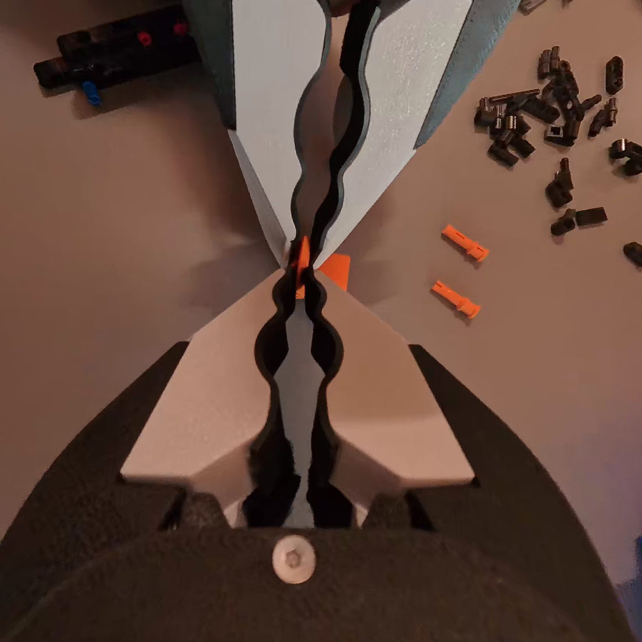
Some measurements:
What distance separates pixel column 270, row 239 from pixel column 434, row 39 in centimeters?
8.4 cm

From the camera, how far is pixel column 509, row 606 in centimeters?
4.9 cm

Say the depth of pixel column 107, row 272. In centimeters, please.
15.7 cm

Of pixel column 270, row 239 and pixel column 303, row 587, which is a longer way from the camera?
Pixel column 270, row 239

